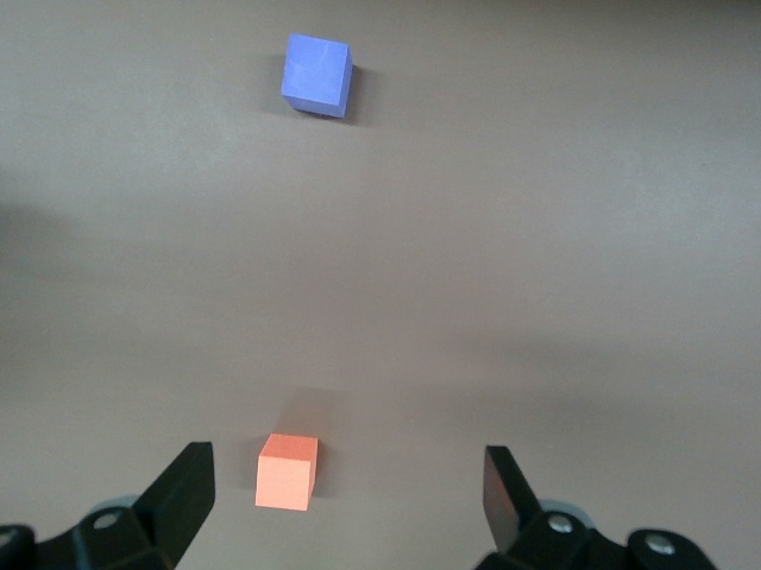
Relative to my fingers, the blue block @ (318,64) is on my left.
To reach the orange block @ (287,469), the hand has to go left.
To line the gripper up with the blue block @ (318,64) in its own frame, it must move 246 mm up.
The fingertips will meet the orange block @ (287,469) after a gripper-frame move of 97 mm left, 191 mm down and 343 mm forward.
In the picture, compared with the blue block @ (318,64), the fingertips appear lower.
